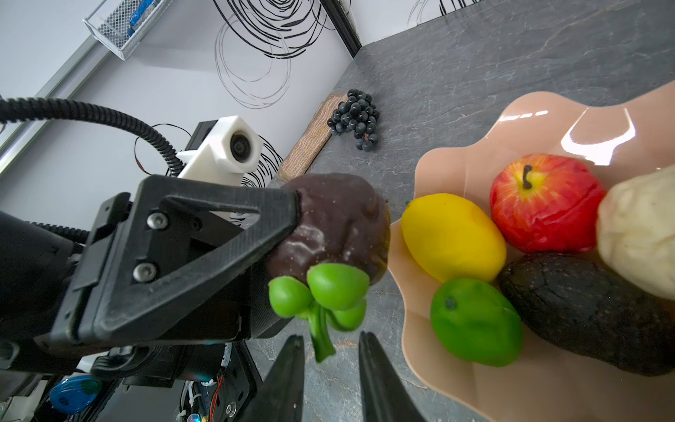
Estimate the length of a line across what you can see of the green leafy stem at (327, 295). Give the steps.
Actual size ≈ 3.0 cm
Opposite edges: (301, 318), (359, 269)
Size in pixels = √((359 − 301)² + (318 − 269)²) = 76 px
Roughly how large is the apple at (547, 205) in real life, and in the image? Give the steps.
Actual size ≈ 6.4 cm
Opposite edges: (547, 154), (548, 250)
Size in pixels = √((548 − 547)² + (250 − 154)²) = 96 px
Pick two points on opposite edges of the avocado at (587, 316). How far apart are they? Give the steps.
Actual size ≈ 4.9 cm
Opposite edges: (574, 352), (605, 269)
Size in pixels = √((605 − 574)² + (352 − 269)²) = 89 px
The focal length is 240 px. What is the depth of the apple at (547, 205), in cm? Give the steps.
Distance = focal length × actual size / size in pixels = 240 × 6.4 / 96 = 16.0 cm
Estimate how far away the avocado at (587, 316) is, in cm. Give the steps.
Distance = focal length × actual size / size in pixels = 240 × 4.9 / 89 = 13.2 cm
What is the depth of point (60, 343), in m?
0.091
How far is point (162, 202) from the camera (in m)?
0.105
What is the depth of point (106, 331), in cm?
8.2
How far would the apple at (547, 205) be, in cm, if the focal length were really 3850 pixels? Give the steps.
Distance = focal length × actual size / size in pixels = 3850 × 6.4 / 96 = 256.7 cm
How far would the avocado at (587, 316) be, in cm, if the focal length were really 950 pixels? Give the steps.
Distance = focal length × actual size / size in pixels = 950 × 4.9 / 89 = 52.3 cm
